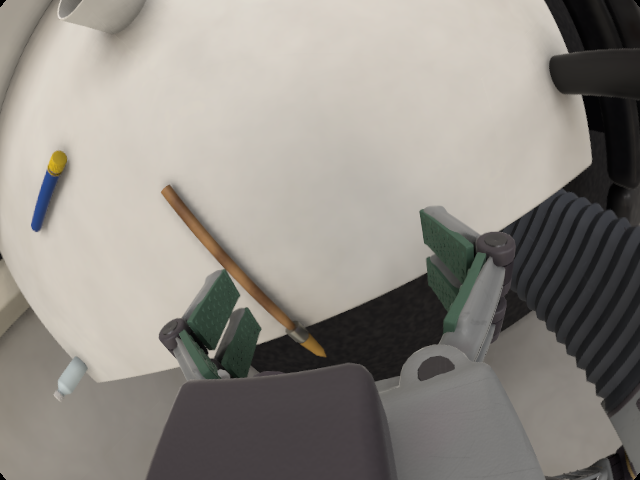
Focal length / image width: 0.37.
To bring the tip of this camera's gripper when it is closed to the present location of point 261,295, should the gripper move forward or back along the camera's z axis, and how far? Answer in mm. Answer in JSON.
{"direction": "forward", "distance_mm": 59}

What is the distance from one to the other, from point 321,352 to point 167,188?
20.5 cm

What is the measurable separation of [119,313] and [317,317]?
0.870 ft

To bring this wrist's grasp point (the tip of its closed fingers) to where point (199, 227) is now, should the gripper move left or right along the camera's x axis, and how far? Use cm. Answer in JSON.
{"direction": "left", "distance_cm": 10.0}

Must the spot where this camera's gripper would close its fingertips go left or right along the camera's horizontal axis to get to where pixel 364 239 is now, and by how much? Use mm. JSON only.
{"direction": "right", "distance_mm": 28}

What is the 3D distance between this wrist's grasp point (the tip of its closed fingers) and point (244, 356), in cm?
6.8

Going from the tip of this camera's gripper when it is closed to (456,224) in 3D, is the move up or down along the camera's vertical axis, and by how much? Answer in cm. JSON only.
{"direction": "up", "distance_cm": 2.9}

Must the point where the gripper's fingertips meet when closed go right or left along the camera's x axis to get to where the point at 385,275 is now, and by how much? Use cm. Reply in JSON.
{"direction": "right", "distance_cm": 5.0}

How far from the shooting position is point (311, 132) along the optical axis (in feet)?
0.492

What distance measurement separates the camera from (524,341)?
1.260 metres

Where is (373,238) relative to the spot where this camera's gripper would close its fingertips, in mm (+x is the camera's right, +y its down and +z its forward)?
(36, -23, 48)

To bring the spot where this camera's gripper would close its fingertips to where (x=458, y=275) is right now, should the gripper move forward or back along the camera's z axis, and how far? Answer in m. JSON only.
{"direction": "back", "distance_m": 0.046}

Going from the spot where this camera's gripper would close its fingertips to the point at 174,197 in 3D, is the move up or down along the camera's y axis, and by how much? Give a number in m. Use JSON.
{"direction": "up", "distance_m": 0.055}

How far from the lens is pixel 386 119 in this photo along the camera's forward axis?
0.145 metres

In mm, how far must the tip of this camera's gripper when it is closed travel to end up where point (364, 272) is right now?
69

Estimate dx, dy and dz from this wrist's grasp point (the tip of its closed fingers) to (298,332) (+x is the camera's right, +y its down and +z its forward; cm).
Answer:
(-2.6, 6.2, 7.2)

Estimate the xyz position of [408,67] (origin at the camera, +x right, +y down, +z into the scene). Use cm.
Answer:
(6.2, -12.1, 12.8)

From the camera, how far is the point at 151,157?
0.152 metres

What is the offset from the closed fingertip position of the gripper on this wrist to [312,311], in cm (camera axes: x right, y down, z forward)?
(-1.3, 4.4, 7.9)
